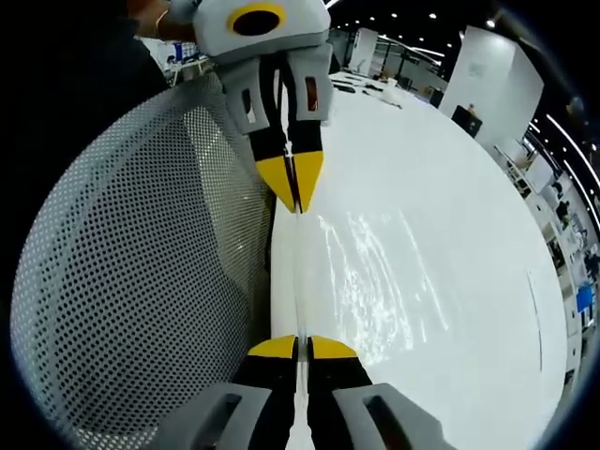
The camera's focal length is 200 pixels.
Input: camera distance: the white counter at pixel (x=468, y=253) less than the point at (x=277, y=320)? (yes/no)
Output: No.
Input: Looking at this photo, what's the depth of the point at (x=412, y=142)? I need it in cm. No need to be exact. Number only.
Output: 43
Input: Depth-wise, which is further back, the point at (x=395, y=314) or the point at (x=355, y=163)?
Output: point at (x=355, y=163)
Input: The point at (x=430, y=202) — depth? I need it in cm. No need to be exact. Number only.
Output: 28
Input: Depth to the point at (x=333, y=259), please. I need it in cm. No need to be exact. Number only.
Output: 20
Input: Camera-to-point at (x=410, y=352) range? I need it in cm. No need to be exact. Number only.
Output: 15
